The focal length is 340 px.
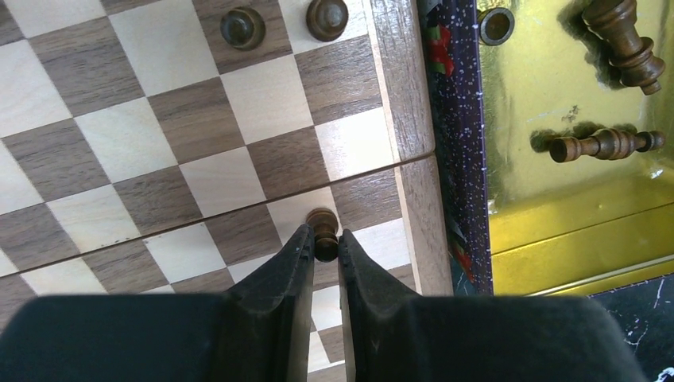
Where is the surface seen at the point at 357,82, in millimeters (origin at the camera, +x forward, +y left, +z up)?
(142, -11, 46)

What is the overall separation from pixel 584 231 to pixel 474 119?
144 mm

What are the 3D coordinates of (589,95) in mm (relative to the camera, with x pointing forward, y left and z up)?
(179, -136, 52)

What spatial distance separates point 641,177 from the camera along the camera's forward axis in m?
0.20

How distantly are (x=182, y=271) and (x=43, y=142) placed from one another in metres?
0.08

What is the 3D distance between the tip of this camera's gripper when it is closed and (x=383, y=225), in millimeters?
38

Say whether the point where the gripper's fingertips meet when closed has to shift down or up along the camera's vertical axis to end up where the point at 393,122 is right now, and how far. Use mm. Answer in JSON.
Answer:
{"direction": "up", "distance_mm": 49}

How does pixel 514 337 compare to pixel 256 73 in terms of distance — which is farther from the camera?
pixel 256 73

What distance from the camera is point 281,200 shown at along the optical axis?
0.530ft

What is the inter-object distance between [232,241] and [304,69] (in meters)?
0.09

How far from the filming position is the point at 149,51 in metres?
0.13

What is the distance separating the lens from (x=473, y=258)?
0.551 ft

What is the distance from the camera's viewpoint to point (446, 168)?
17.2 centimetres

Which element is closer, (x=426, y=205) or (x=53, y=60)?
(x=53, y=60)

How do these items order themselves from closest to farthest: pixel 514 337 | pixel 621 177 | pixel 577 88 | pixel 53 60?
pixel 514 337, pixel 53 60, pixel 577 88, pixel 621 177

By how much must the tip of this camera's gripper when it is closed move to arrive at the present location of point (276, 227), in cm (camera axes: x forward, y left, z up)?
(1.8, 2.4, 0.2)

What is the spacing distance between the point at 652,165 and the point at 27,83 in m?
0.32

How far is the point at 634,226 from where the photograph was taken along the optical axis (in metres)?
0.20

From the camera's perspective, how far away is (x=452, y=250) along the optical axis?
0.20 m

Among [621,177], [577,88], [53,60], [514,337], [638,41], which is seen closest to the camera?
[514,337]

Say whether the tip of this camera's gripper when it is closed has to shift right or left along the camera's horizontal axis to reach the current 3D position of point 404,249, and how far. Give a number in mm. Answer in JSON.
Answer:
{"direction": "right", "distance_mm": 41}

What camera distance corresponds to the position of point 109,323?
0.03 m

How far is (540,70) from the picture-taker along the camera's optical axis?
0.558ft

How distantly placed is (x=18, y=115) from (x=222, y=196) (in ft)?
0.27

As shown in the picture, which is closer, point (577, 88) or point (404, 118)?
point (404, 118)

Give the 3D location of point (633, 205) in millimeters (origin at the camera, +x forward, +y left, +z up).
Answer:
(212, -189, -7)

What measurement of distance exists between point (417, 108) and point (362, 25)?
42 mm
